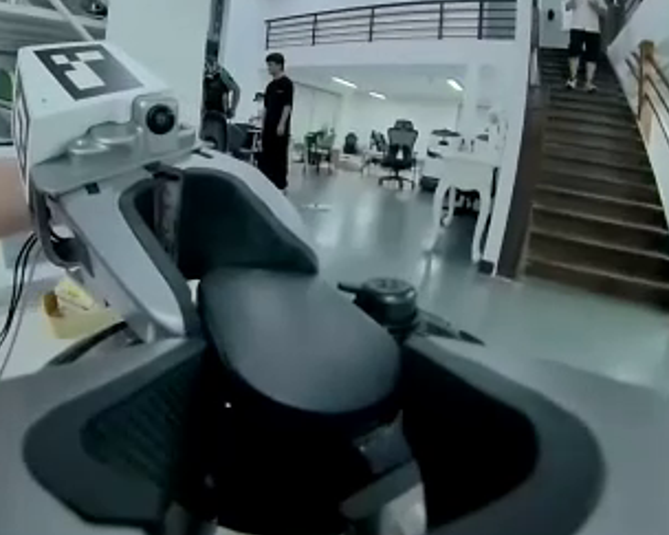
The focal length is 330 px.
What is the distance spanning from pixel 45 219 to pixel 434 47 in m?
6.734

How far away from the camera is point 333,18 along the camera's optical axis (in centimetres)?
573.2

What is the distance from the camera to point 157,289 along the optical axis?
112 mm

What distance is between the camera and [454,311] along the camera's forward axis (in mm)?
1812

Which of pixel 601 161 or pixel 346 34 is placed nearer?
pixel 601 161

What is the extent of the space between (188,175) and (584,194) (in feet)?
10.595

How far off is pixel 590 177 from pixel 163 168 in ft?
11.417

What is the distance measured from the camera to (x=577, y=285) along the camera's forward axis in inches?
83.33

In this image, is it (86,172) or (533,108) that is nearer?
(86,172)

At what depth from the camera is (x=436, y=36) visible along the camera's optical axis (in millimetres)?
5055

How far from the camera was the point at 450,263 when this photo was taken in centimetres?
242.9

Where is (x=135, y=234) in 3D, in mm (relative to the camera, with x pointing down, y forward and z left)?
(-10, 122, 81)

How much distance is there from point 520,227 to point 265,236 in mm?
2304

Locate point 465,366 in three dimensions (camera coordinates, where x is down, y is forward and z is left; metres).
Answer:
(0.025, 0.081, -0.032)

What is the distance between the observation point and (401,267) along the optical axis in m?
2.312

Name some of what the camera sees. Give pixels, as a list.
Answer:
- small black valve knob (388, 304)

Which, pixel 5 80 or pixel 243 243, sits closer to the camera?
pixel 243 243

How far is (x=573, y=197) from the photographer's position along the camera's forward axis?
8.180 feet
